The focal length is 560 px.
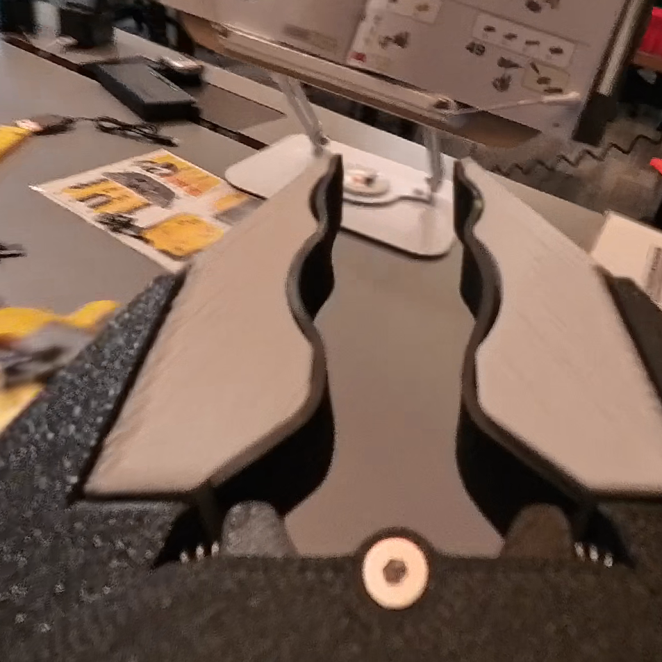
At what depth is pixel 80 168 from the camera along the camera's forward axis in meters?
0.510

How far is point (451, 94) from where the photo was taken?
36.3 cm

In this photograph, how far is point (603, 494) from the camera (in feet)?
0.211

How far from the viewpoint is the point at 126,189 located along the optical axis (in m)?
0.493

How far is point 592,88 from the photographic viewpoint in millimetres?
333

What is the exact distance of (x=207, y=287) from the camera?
0.096 meters

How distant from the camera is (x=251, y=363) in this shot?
0.083 m

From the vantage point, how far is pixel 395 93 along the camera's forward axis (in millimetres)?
378

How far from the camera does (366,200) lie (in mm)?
521
